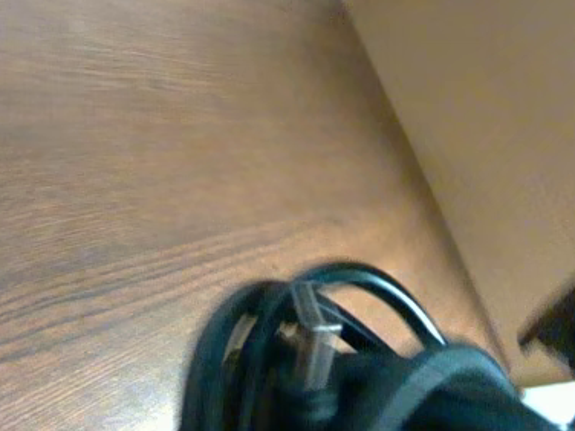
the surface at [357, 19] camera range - 98 centimeters
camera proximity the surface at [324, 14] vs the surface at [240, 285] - The surface at [240, 285]
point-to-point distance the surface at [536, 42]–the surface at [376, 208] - 43 centimeters
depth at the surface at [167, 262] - 36 centimeters
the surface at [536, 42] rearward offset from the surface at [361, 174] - 13 centimeters
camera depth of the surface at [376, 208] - 70 centimeters
